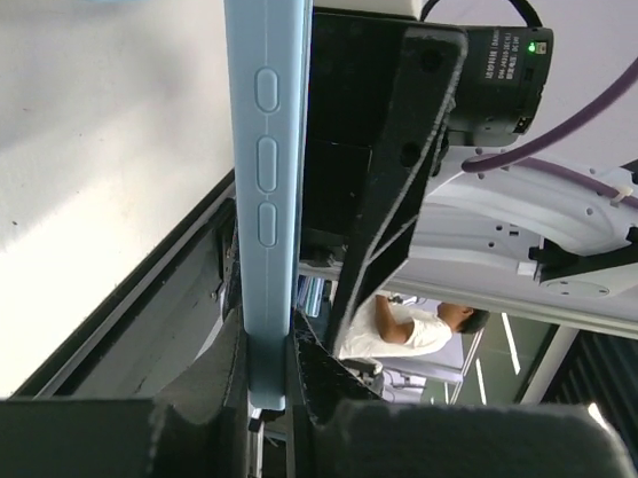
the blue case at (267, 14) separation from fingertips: 98 millimeters
